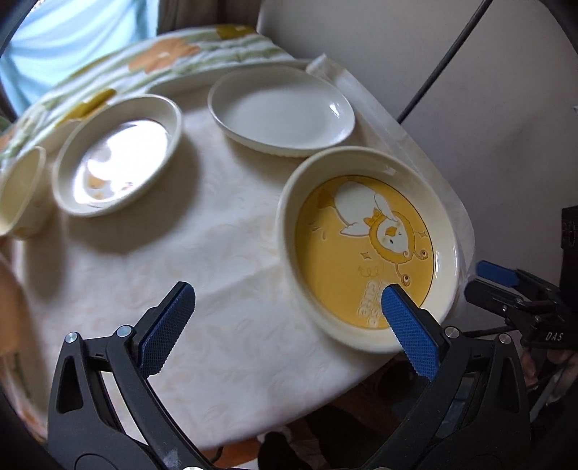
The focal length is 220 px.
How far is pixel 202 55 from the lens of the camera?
1.977 feet

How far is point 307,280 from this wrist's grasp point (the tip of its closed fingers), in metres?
0.042

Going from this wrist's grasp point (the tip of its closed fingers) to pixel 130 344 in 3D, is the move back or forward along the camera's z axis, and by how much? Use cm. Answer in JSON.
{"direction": "back", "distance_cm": 7.4}

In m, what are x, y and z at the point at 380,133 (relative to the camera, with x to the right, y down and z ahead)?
(0.109, -0.106, 0.236)

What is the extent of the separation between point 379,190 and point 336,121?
11.0 centimetres

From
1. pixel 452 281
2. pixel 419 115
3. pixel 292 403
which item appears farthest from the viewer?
pixel 419 115

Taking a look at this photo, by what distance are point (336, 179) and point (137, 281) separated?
204mm

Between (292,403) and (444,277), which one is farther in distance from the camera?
(444,277)

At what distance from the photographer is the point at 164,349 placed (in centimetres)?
7.1

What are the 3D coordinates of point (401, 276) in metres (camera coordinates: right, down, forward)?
(0.105, 0.051, 0.186)

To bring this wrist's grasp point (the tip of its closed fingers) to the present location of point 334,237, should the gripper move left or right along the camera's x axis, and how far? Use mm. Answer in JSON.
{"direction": "right", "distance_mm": 39}

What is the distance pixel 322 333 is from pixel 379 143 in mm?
219

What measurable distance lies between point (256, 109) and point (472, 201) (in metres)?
0.620

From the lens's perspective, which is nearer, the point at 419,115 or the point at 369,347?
the point at 369,347

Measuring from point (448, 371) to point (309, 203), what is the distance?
0.559 ft

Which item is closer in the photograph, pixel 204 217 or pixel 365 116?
pixel 204 217

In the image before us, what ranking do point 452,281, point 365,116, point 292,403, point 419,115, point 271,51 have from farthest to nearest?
point 271,51 > point 419,115 > point 365,116 > point 452,281 > point 292,403

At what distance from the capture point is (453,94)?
39.4 centimetres

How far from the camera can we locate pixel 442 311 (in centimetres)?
15.9

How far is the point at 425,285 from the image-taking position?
0.186m

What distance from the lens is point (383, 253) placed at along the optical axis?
19.3 centimetres

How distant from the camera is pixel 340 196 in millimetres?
208

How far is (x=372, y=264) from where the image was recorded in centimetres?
18.5

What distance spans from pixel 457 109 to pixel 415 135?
17.6 cm

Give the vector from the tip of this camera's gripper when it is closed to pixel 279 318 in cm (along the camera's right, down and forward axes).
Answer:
(-0.7, 3.7, 2.5)

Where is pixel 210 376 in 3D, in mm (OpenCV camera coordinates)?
(-57, 111, 125)

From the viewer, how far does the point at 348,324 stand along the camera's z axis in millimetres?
156
